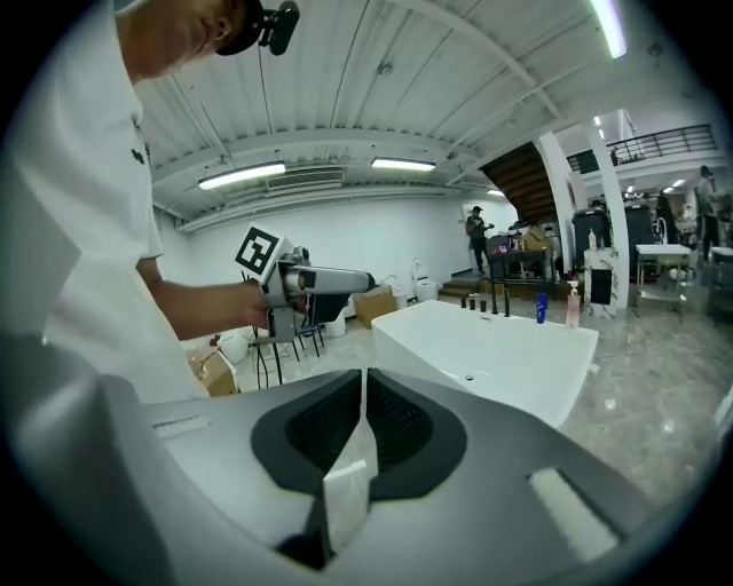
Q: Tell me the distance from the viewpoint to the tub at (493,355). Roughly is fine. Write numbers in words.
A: One hundred five centimetres.
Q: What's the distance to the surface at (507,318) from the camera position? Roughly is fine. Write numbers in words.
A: Ninety-six centimetres.
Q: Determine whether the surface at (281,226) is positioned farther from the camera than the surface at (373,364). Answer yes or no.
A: Yes.
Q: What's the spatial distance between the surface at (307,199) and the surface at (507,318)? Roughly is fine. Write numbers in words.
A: Three hundred thirty centimetres.
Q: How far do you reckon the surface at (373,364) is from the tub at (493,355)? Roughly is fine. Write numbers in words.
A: One hundred twenty-three centimetres.
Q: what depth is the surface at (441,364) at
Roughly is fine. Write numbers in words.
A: One hundred forty centimetres.
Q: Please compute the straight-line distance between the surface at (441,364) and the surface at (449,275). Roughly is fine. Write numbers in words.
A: Three hundred forty-eight centimetres.
